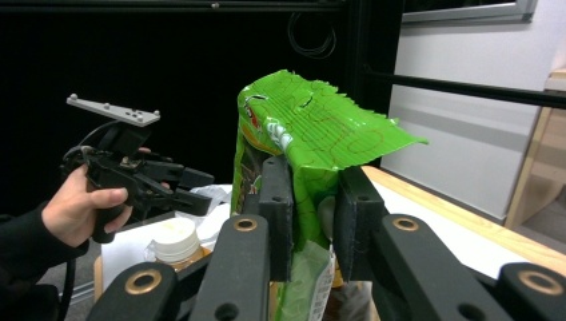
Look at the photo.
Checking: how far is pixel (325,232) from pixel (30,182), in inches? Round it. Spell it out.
Fifty-five inches.
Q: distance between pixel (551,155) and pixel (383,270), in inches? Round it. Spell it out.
Fifty-nine inches.
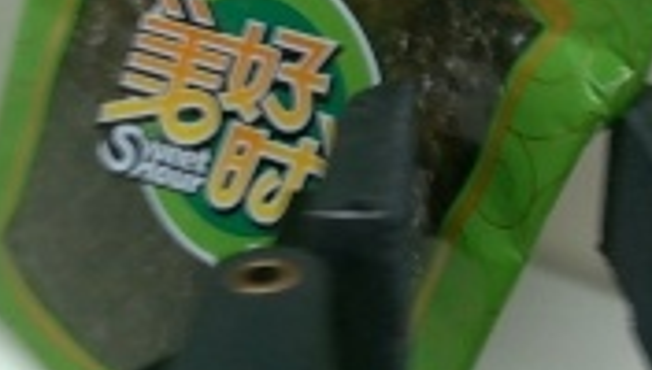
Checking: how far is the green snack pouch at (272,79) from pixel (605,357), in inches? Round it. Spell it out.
Four inches.
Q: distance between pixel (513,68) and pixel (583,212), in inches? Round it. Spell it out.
Three inches.
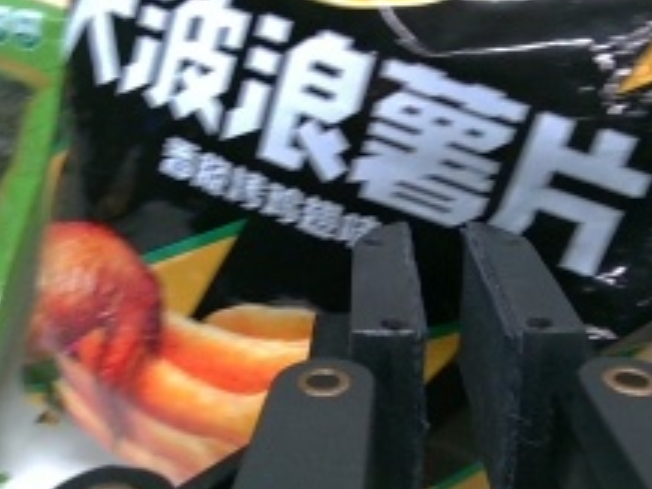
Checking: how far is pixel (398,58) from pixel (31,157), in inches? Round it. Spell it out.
Five inches.
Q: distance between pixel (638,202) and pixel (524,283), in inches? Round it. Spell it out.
One inch.
